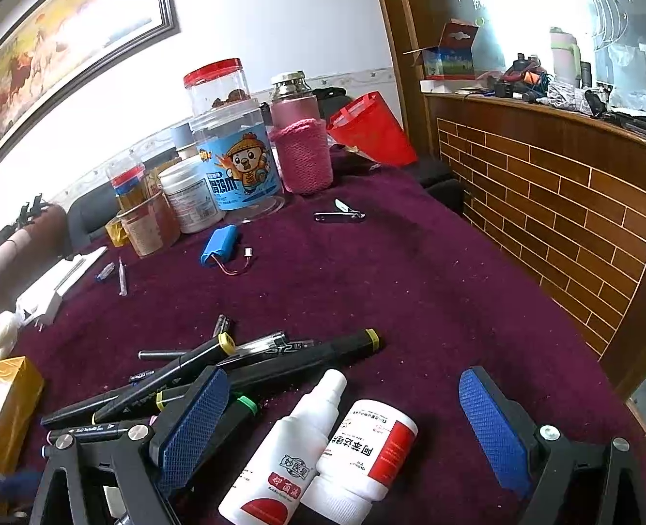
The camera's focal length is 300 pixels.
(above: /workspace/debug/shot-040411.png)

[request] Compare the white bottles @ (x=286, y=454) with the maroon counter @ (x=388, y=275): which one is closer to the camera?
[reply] white bottles
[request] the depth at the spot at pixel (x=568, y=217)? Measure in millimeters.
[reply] 556
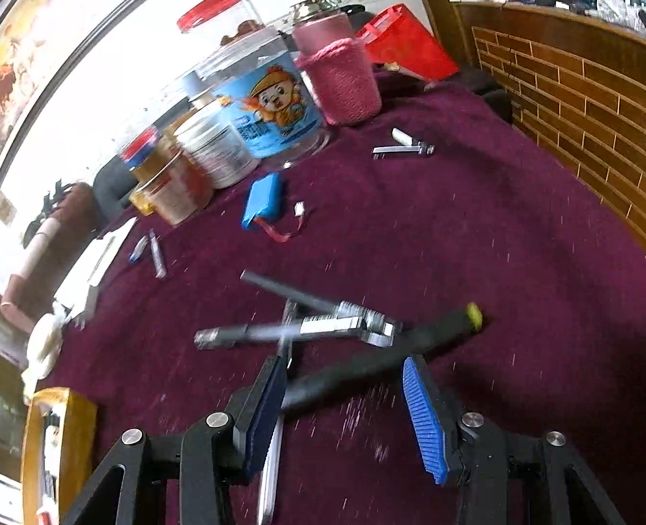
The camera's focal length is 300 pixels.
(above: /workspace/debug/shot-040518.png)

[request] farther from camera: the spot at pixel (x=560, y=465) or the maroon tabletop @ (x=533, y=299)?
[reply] maroon tabletop @ (x=533, y=299)
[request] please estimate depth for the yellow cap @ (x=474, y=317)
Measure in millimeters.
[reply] 138
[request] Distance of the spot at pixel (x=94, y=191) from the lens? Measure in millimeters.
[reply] 1378
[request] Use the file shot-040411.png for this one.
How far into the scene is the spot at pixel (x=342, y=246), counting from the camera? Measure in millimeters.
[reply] 292
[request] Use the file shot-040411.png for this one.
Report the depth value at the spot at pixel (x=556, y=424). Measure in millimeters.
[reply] 100
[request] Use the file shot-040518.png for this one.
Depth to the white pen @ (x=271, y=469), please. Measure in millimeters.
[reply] 133
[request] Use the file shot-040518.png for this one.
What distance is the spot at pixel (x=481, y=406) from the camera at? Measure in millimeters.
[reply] 114
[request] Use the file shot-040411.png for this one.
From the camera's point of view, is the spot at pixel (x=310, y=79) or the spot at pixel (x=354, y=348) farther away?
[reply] spot at pixel (x=310, y=79)
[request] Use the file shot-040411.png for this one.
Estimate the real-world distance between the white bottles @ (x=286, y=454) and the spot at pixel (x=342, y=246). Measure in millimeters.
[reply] 210
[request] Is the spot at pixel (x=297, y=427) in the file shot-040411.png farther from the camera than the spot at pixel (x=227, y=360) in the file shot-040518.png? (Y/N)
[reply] N
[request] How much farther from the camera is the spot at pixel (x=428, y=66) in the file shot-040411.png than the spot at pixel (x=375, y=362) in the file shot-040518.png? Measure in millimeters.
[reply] 789
